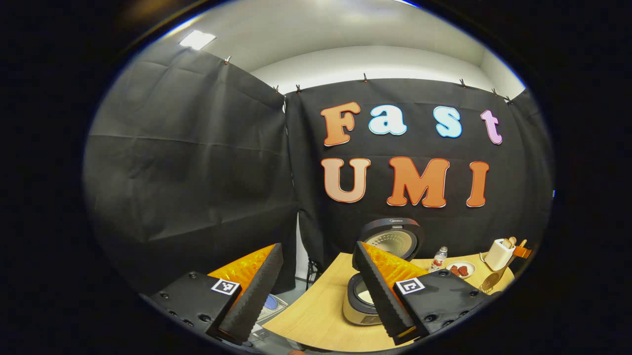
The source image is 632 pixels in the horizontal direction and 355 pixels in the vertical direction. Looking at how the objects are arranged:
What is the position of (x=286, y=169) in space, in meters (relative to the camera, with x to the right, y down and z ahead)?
(-0.213, -0.077, 1.098)

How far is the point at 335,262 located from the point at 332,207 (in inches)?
16.38

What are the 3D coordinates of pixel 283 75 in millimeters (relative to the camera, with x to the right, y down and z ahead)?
(-350, -1256, 1300)

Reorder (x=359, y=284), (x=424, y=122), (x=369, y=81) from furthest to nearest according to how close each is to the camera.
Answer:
(x=369, y=81)
(x=424, y=122)
(x=359, y=284)

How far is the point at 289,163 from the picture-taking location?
44.85 inches

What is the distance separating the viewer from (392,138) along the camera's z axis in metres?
0.827

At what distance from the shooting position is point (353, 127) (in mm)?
942

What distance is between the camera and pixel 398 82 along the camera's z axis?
2.539ft

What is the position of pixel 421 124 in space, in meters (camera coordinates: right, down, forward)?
(0.622, -0.368, 0.734)

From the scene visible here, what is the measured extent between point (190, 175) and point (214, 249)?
354 mm

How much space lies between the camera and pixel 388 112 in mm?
827

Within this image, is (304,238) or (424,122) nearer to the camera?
(424,122)

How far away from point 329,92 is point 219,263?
1.368 metres

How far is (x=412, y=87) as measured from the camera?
0.728 metres

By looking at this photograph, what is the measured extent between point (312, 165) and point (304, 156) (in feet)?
0.316

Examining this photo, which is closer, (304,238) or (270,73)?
(304,238)

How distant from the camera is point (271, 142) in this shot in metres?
0.972

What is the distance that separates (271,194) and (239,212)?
27.8 centimetres

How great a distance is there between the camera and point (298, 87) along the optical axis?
3.732 ft

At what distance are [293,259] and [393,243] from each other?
3.167ft

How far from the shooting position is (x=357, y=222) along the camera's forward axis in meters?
0.946

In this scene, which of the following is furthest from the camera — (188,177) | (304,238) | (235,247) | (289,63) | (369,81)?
(289,63)

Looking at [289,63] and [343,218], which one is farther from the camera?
[289,63]
